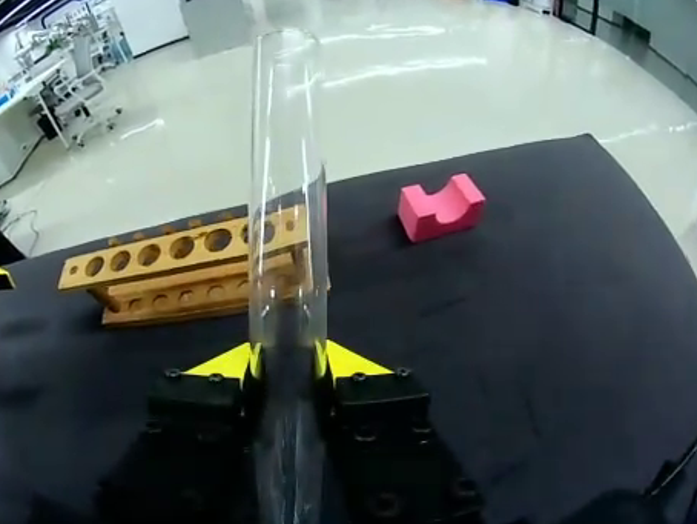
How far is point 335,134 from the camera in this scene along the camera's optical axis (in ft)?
5.893

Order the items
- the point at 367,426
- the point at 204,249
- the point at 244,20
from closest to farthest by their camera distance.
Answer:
the point at 367,426 → the point at 204,249 → the point at 244,20

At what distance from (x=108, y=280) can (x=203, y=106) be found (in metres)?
2.453

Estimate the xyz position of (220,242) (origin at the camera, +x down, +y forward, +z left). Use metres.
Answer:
(-0.014, 0.233, 0.097)

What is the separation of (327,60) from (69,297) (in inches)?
111.58

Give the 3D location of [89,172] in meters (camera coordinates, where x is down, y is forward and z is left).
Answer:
(-0.619, 1.758, 1.880)

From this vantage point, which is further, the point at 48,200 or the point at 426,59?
the point at 426,59

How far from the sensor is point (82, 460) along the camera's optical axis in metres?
0.184

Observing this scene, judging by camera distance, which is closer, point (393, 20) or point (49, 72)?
point (49, 72)

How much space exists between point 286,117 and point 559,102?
2891 mm

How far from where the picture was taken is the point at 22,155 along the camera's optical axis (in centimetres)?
203.6

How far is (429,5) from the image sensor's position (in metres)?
3.594

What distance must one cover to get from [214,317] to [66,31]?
490.5 cm

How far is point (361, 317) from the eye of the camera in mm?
279

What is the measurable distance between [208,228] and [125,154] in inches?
91.16

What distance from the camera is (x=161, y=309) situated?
27.2 cm

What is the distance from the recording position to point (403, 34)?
279.3 centimetres

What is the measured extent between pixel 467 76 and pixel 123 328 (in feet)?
9.147

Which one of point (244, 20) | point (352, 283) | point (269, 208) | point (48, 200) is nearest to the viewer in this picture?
point (269, 208)

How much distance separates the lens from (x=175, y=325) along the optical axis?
0.901 feet

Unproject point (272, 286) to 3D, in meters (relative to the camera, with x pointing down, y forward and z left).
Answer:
(0.008, 0.101, 0.024)

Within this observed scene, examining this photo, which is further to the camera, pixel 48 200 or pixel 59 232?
pixel 48 200

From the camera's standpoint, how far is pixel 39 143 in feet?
7.377
